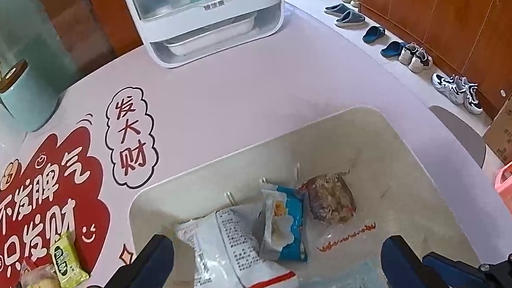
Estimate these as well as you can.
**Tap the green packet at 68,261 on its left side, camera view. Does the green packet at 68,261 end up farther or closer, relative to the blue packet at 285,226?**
closer

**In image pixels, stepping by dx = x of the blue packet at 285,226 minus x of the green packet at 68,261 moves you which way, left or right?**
right

